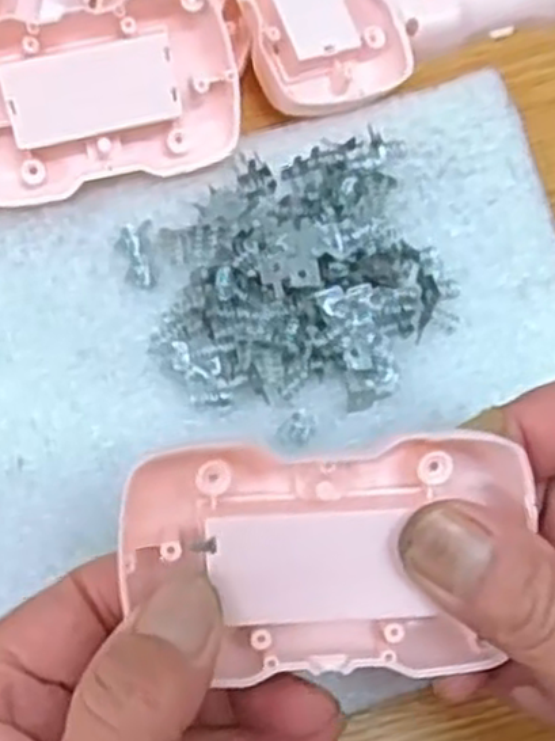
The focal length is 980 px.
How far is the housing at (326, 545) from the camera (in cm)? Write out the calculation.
Opposite edges: (118, 547), (537, 526)
Physical span ≈ 9.2 cm
Apparent span = √((537 − 118)² + (547 − 526)²) = 420 px
Distance = focal length × physical span ÷ apparent span = 980 × 9.2 ÷ 420 = 21.5 cm
